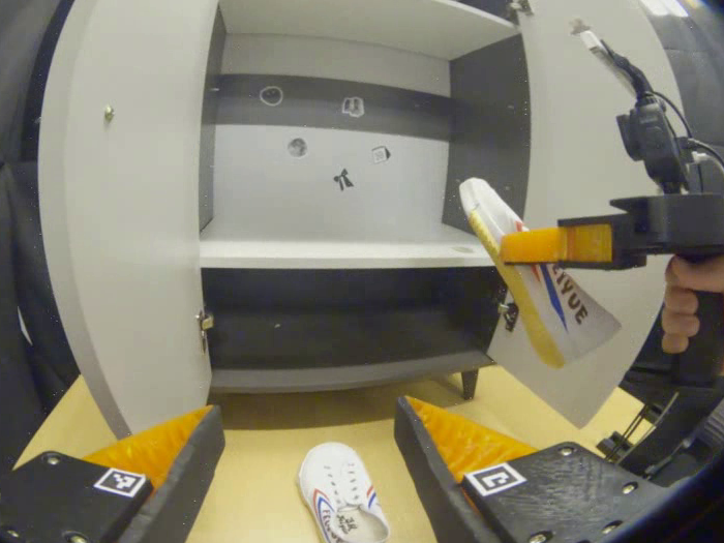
Q: need distance the spot at (272,52) to the wooden table at (257,488)
Reply in plain English.
A: They're about 80.7 centimeters apart.
Q: distance camera the wooden table at (257,488)
Reply in plain English.
A: I'd say 34.1 centimeters.
Q: I'd like to know the distance between the spot at (117,103) and the dark bottom shelf at (340,338). Reply in plain English.
A: 51.6 centimeters
Q: is the dark bottom shelf at (340,338) further away than 20 centimeters from cam
A: Yes
Q: Which is more close to camera, the spot at (339,143) or the spot at (117,103)? Reply in plain English.
A: Looks like the spot at (117,103).
